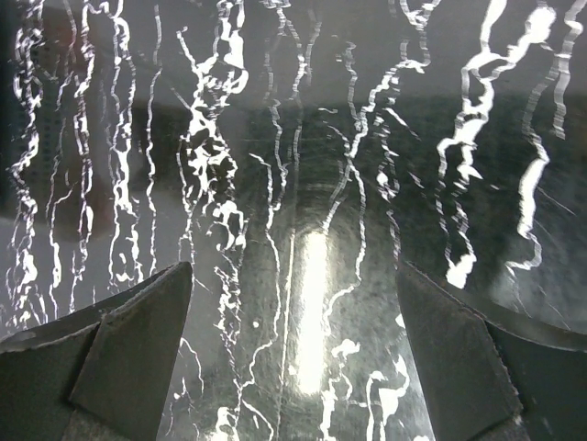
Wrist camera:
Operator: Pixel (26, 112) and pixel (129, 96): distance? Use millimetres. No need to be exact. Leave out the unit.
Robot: 170
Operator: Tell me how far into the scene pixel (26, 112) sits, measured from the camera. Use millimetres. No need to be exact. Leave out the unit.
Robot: 423
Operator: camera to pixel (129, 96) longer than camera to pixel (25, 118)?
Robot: No.
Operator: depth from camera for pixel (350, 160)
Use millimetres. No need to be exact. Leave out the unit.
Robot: 270
